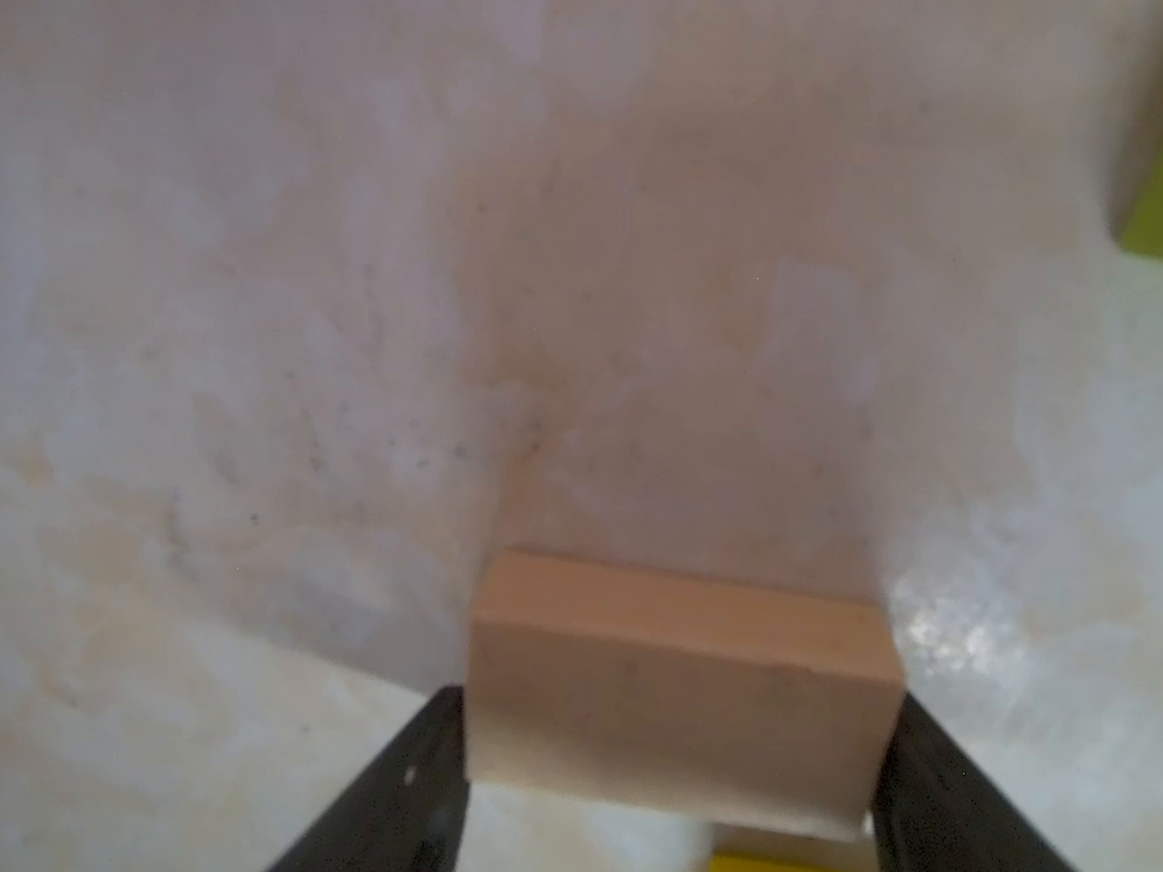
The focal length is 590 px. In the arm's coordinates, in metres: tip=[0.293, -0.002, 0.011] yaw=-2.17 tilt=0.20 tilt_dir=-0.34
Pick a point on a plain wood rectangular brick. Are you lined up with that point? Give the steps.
Plain wood rectangular brick: pixel (676, 650)
Going straight down, the gripper lands at: (666, 721)
Gap right in the image: about 0.002 m
Gap up in the image: about 0.022 m
Image right, in the arm's axes = (cos(yaw), sin(yaw)) = (cos(-2.17), sin(-2.17)) = (-0.564, -0.826)
Image up, in the arm's axes = (-sin(yaw), cos(yaw)) = (0.826, -0.564)
Move = gap right * image right + gap up * image up = 0.002 * (-0.564, -0.826) + 0.022 * (0.826, -0.564) = (0.017, -0.014) m
Goal = tip + move = (0.293, -0.002) + (0.017, -0.014) = (0.310, -0.016) m
Length of the move = sqrt(0.017^2 + (-0.014)^2) = 0.022 m
Lined up (within 0.02 m)? 0.022 >= 0.02, so no
